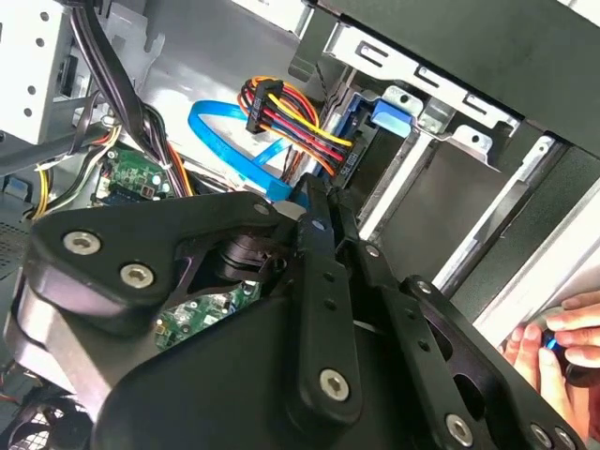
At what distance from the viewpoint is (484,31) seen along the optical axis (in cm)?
13.0

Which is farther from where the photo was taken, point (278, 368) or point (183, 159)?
point (183, 159)

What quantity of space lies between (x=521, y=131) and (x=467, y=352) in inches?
3.77

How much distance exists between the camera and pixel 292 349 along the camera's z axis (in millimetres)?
70

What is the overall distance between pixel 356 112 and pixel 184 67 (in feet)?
0.638

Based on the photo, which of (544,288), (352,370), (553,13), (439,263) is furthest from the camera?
(544,288)

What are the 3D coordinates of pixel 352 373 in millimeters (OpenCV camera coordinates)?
(10, 27, 66)

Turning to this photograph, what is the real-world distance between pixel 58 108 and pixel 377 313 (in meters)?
0.229

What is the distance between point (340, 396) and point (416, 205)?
0.252 metres

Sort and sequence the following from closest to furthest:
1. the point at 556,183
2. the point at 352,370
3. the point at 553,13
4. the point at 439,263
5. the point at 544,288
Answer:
the point at 352,370, the point at 553,13, the point at 556,183, the point at 439,263, the point at 544,288

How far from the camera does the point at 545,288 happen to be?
37.0cm

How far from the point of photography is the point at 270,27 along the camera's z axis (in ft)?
0.943

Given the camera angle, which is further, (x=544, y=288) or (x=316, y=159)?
(x=544, y=288)

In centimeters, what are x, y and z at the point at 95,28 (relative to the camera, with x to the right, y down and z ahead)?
(-9.7, -9.3, 17.6)

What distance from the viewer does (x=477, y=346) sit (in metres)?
0.100

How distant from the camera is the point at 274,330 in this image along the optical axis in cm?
7.7

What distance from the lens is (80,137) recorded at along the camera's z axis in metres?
0.244

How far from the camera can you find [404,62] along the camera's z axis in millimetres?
139

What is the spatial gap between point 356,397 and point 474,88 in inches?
4.99

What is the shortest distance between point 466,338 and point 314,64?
4.24 inches

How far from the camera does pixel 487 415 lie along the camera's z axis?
8.8cm

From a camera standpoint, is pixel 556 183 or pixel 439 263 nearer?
pixel 556 183

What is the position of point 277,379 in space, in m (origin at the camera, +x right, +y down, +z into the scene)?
(-0.004, 0.028, 0.067)
